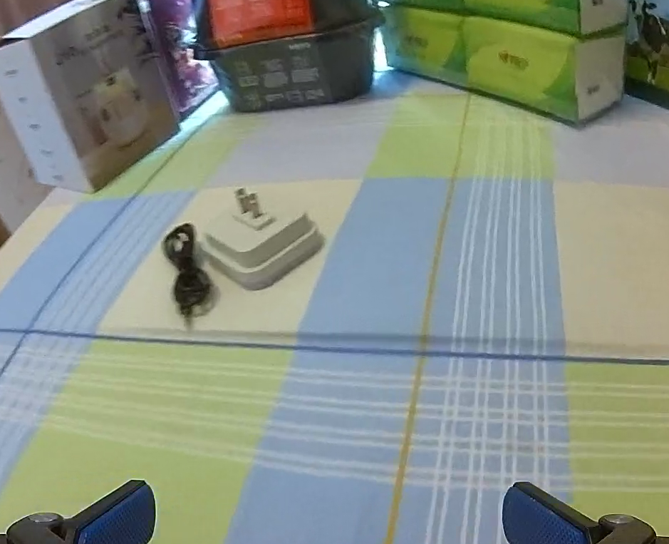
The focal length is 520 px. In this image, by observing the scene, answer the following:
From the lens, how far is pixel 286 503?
0.217 metres

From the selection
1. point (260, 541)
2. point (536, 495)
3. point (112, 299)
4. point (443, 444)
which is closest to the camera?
point (536, 495)

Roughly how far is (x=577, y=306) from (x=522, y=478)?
11.4 centimetres

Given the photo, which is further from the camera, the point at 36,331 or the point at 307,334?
the point at 36,331

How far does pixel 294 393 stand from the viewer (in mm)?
267

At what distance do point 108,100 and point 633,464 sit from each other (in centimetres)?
52.8

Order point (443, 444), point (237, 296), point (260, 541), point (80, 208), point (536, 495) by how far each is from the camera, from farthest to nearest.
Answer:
1. point (80, 208)
2. point (237, 296)
3. point (443, 444)
4. point (260, 541)
5. point (536, 495)

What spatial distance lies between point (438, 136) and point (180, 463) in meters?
0.344

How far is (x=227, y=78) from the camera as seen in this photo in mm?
547

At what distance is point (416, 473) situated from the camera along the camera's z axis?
21.8 cm

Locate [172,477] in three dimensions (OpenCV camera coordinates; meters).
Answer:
(-0.079, 0.098, 0.237)

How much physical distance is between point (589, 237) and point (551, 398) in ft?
0.446

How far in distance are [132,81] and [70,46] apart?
0.084m

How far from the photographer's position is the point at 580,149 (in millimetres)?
407

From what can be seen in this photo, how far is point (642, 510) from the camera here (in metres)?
0.180

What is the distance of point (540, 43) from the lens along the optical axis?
0.416 m

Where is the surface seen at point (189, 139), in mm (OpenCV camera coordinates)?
(-156, -148, 559)

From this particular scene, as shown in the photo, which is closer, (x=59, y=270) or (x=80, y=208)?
(x=59, y=270)

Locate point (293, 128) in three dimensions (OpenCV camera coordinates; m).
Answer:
(-0.040, -0.144, 0.522)

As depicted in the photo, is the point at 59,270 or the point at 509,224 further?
the point at 59,270

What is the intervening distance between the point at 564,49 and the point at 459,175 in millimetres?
154

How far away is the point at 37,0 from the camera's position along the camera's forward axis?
1435 millimetres

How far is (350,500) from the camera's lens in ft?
0.699
